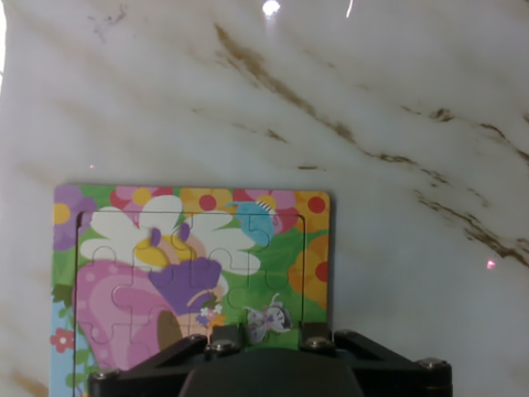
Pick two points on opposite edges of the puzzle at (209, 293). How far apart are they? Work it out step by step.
True span ≈ 14.7 cm
Opposite edges: (53, 290), (326, 296)
Span in the image = √((326 − 53)² + (296 − 290)²) = 273 px
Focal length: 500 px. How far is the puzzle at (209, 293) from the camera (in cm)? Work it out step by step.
Distance from the camera = focal length × true span / span in the image = 500 × 14.7 / 273 = 26.9 cm
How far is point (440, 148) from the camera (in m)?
0.268
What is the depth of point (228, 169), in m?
0.271
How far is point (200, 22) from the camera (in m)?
0.270
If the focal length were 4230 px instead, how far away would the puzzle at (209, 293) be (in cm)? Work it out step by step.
Distance from the camera = focal length × true span / span in the image = 4230 × 14.7 / 273 = 227.8 cm
